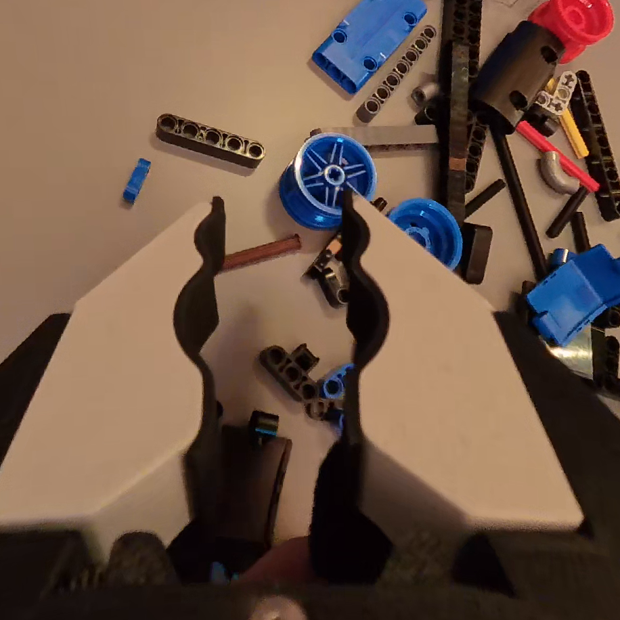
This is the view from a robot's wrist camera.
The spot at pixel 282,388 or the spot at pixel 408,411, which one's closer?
Of the two, the spot at pixel 408,411 and the spot at pixel 282,388, the one nearest the camera is the spot at pixel 408,411.
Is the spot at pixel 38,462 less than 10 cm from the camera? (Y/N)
Y.
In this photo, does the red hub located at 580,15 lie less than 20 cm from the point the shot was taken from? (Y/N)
N.
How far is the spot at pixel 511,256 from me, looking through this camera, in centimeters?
The distance between the lens and the spot at pixel 511,256 is 23.0 cm.
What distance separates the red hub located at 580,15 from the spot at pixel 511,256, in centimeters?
The segment joining the red hub located at 580,15 and the spot at pixel 511,256 has a length of 12.1 cm.
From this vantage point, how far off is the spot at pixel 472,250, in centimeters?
In camera coordinates, the spot at pixel 472,250 has a depth of 20.8 cm.
